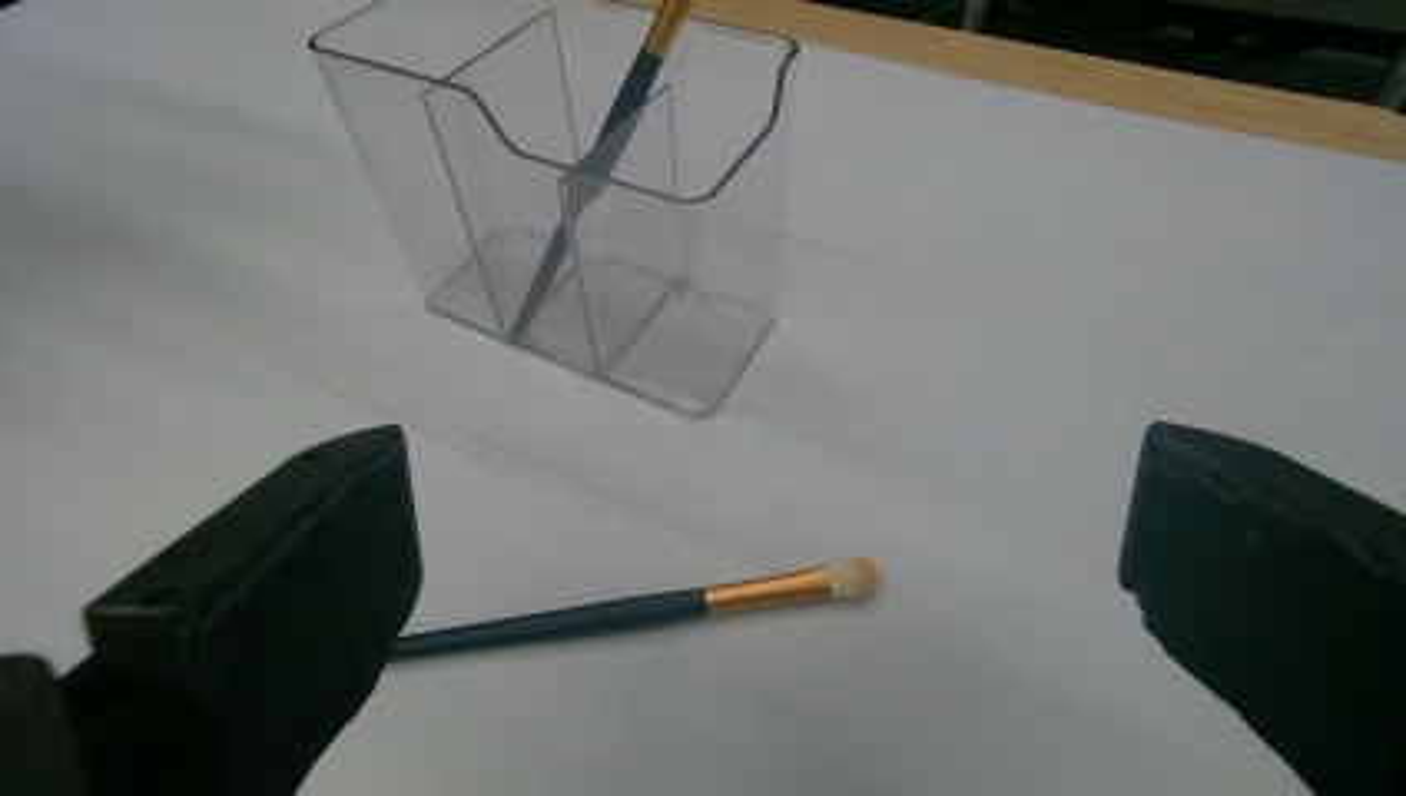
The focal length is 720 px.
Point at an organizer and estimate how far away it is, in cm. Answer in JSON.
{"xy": [671, 207], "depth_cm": 17.6}
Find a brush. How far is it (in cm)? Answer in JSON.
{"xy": [847, 582], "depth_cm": 19.6}
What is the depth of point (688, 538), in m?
0.214
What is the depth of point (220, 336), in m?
0.274
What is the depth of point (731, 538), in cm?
21.4
